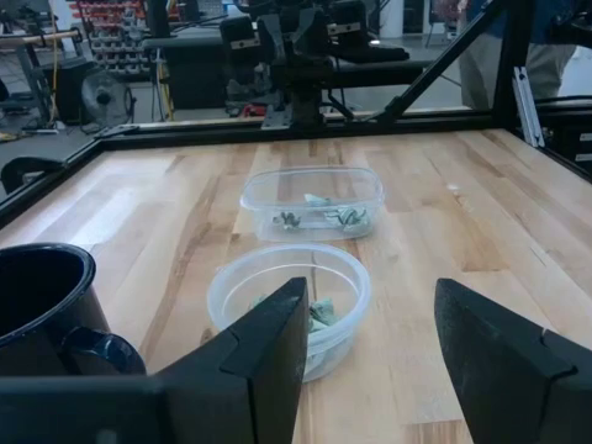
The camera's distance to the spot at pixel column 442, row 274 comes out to 30 centimeters.
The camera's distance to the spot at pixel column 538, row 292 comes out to 26 centimeters.
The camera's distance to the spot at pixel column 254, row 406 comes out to 6 centimeters.
